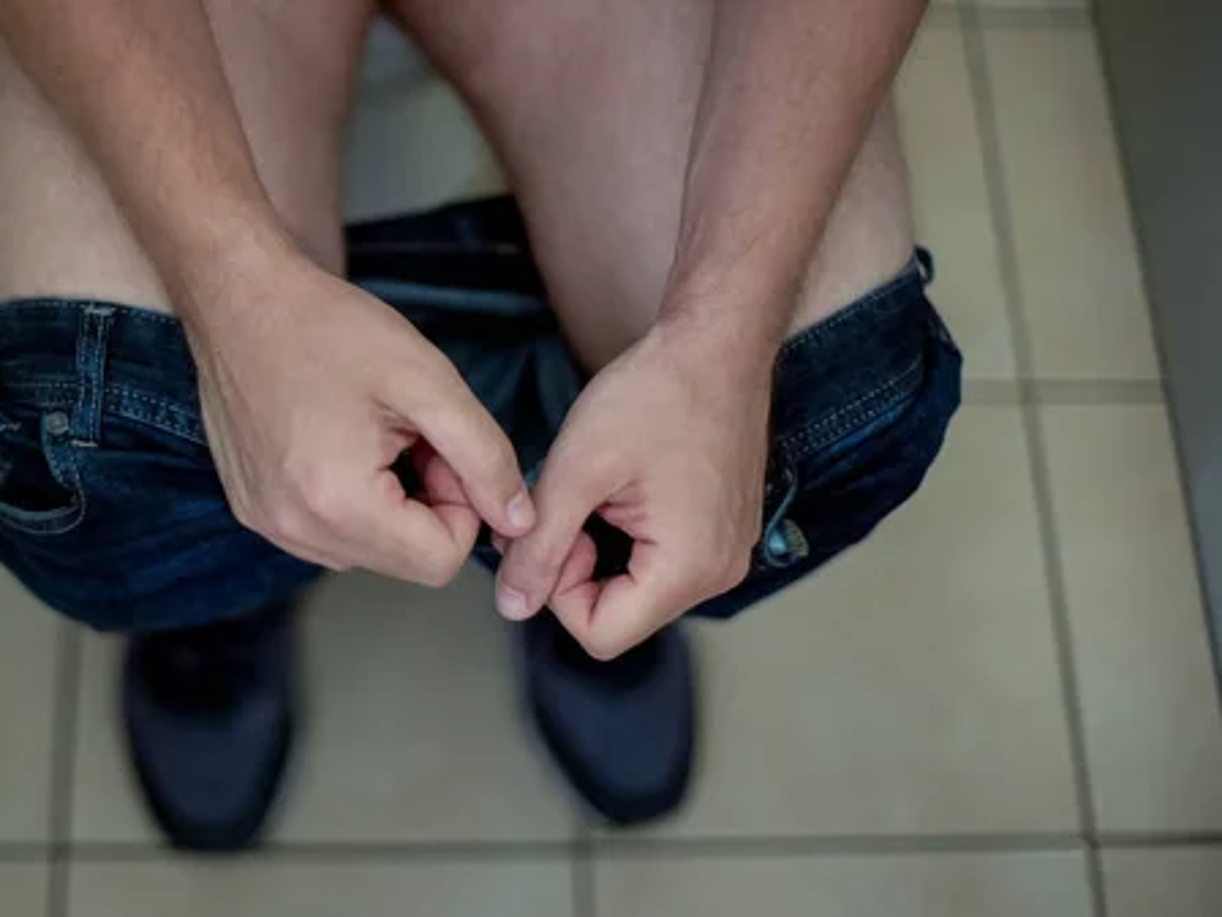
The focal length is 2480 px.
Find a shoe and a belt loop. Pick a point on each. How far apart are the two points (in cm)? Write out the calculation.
Shoe: pixel (210, 727), depth ≈ 138.1 cm
Belt loop: pixel (91, 374), depth ≈ 113.2 cm
Difference across the image ≈ 19.1 cm
Depth difference = 138.1 - 113.2 = 24.9 cm
Distance = sqrt(difference across the image^2 + depth difference^2) = sqrt(19.1^2 + 24.9^2) = 31.4 cm
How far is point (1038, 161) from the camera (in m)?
1.582
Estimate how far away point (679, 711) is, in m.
1.403
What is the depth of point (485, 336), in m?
1.327
